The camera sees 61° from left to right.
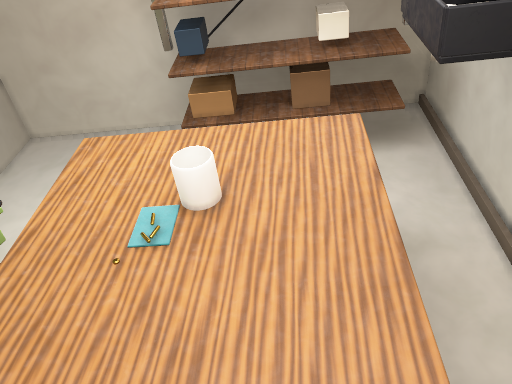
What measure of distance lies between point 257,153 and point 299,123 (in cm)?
33.6

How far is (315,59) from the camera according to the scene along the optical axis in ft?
9.36

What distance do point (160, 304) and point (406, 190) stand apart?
200.4 centimetres

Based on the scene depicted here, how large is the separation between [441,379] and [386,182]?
6.489ft

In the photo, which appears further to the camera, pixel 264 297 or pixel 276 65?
pixel 276 65

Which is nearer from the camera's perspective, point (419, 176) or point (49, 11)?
point (419, 176)

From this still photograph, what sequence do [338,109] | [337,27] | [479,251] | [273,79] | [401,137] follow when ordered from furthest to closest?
[273,79] → [401,137] → [338,109] → [337,27] → [479,251]

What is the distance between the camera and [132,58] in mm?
3647

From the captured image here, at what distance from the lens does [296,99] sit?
3.13m

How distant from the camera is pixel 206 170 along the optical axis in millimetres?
1717

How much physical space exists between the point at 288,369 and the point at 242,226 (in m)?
0.63

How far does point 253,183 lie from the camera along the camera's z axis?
1915 mm

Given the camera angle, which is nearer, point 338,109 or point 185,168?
point 185,168

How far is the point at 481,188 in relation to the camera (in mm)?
2683

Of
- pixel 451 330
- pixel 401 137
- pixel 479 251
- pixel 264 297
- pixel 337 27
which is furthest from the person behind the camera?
pixel 401 137

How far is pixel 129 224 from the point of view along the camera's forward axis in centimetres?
179.4

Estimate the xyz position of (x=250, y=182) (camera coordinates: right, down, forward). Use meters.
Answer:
(-0.024, -0.042, 1.923)

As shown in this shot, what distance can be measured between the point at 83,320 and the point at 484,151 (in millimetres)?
2437

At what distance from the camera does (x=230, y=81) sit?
3.23m

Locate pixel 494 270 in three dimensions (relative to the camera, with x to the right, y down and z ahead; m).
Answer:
(1.266, 0.417, 2.293)

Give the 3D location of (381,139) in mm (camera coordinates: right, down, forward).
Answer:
(993, -416, 3418)

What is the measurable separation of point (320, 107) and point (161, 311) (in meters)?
2.16

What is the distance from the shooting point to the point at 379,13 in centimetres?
335.8
